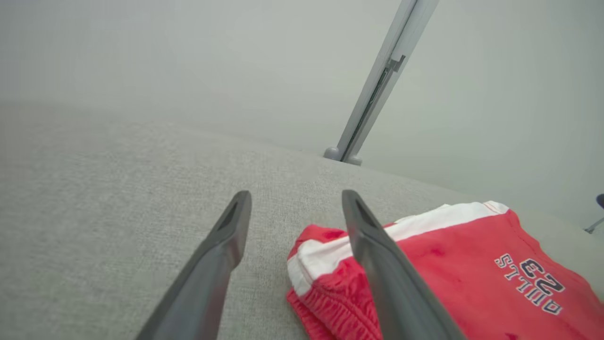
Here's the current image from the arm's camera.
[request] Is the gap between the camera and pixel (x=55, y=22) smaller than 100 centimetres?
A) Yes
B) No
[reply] A)
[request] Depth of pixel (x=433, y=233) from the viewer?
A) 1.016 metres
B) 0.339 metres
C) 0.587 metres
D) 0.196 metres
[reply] D)
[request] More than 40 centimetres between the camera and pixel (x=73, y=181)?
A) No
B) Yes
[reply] A)
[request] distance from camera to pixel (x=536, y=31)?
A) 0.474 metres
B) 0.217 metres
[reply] A)
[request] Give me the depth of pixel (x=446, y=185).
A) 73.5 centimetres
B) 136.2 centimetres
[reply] A)
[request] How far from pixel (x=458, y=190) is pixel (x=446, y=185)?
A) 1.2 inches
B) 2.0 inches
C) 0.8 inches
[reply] B)
